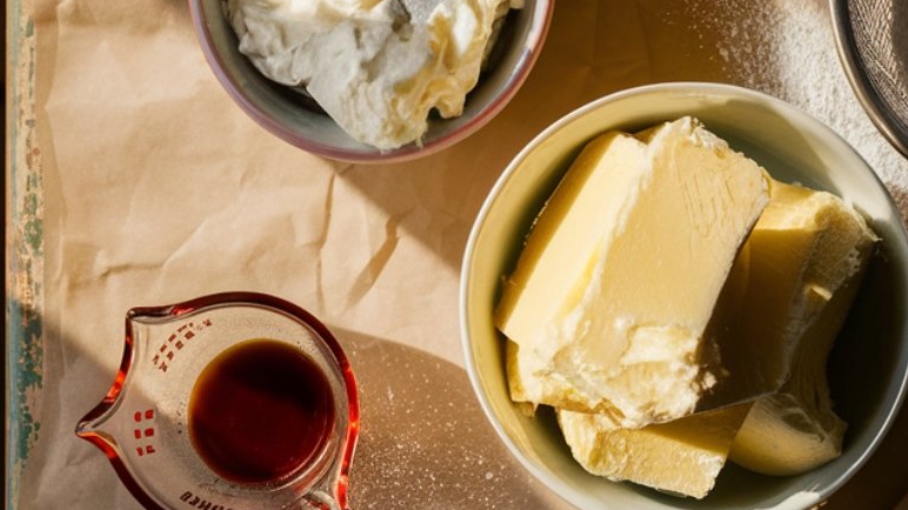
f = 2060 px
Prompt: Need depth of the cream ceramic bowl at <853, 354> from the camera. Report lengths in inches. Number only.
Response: 26.5

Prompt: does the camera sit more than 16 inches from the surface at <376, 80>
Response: Yes.

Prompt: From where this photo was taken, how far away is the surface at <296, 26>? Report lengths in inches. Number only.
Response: 26.1

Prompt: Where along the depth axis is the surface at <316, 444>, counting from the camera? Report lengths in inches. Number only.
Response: 27.3

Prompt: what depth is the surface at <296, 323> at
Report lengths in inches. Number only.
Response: 26.8

